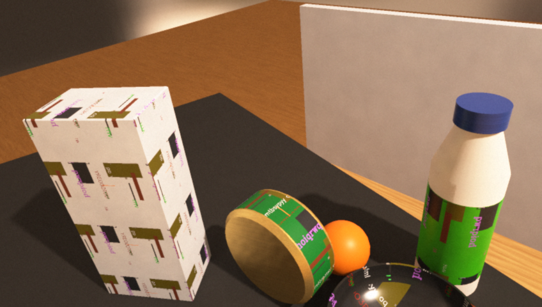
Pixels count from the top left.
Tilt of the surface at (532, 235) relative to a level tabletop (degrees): 90
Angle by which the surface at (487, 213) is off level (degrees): 90
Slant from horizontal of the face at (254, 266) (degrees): 90
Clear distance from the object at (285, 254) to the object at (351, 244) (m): 0.004
